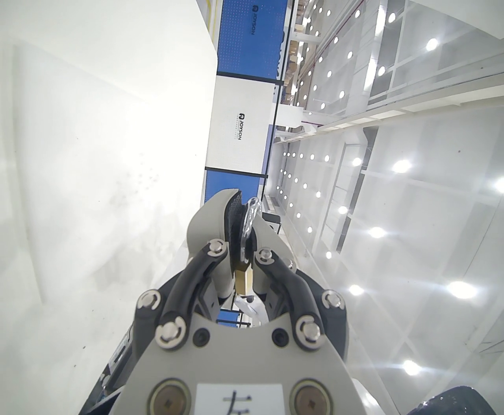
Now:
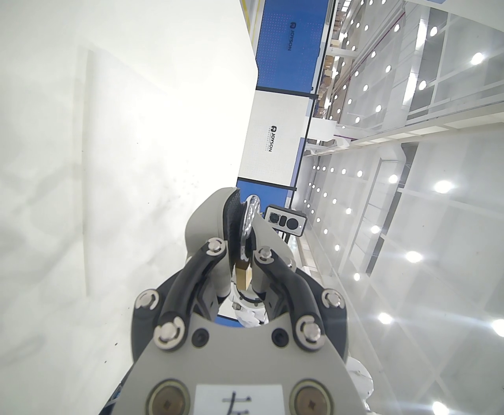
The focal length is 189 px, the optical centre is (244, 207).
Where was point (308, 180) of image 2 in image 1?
[279, 167]
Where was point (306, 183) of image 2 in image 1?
[278, 170]
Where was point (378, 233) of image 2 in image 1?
[345, 213]
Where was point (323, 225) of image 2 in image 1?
[296, 209]
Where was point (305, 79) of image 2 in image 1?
[270, 64]
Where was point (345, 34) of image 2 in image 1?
[308, 19]
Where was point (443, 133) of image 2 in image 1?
[400, 116]
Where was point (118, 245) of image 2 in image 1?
[70, 247]
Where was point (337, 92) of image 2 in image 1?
[302, 78]
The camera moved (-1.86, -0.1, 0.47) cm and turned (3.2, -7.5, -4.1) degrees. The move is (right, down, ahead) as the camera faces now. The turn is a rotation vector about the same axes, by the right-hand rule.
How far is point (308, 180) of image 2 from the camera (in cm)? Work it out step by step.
Same point in image 1: (279, 167)
Lens distortion: small
Without the rotation = (279, 167) rotated by (-3.2, 7.5, 4.1) degrees = (307, 180)
Parallax in x = 307 − 308 = -1 px, too small to triangulate
Depth ≈ 694.9 cm
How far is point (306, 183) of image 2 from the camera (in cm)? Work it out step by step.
Same point in image 1: (278, 170)
Lens distortion: small
Without the rotation = (278, 170) rotated by (-3.2, 7.5, 4.1) degrees = (306, 183)
Parallax in x = 306 − 306 = 0 px, too small to triangulate
Depth ≈ 697.5 cm
